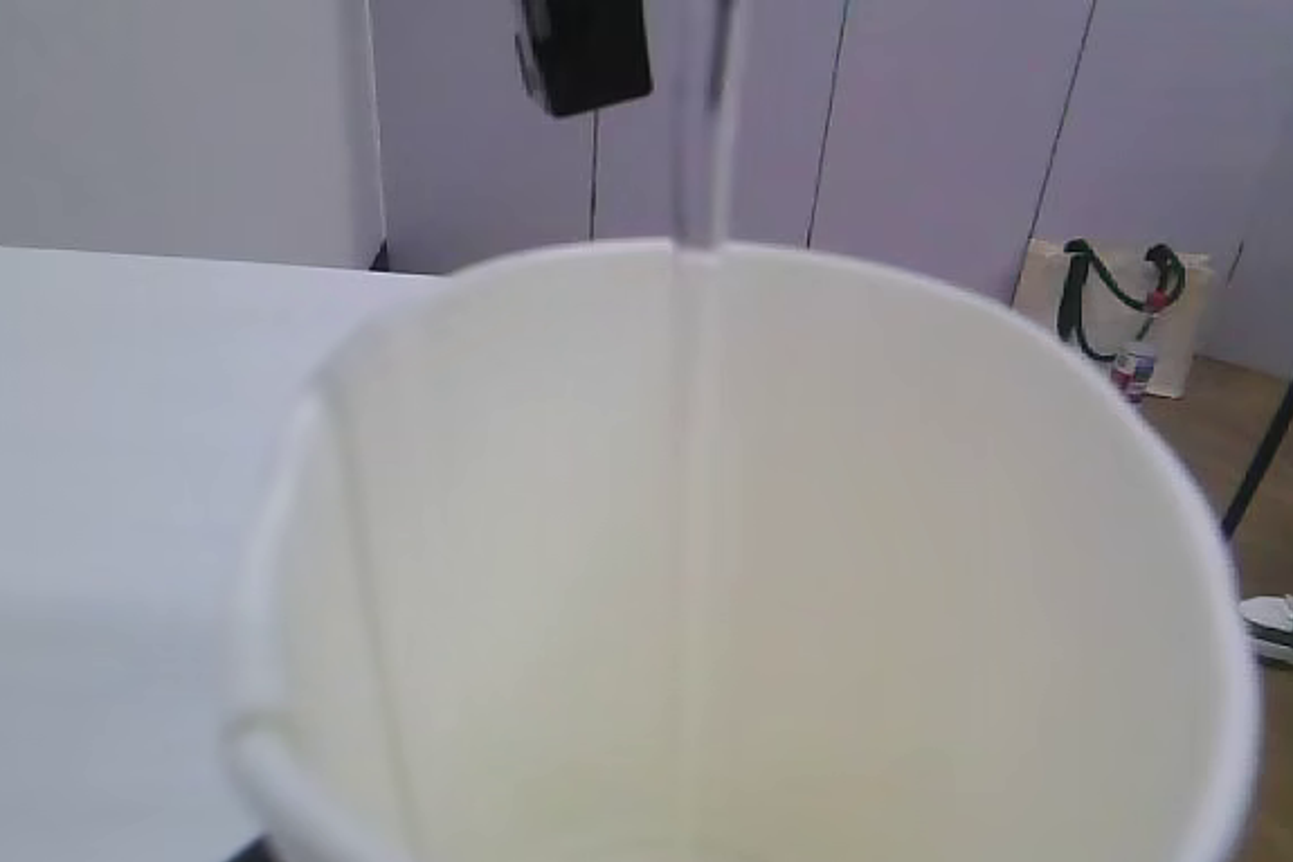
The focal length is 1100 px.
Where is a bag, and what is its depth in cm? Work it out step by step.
Location: (1084, 291)
Edges: (1020, 283), (1200, 330)
Size in pixels = sqrt((1200 - 1020)**2 + (330 - 283)**2) = 186 px
Real size ~ 31.9 cm
Depth = focal length * real size / size in pixels = 1100 * 31.9 / 186 = 188.7 cm
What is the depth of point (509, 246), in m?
1.701
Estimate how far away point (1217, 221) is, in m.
1.756
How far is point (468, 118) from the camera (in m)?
1.593
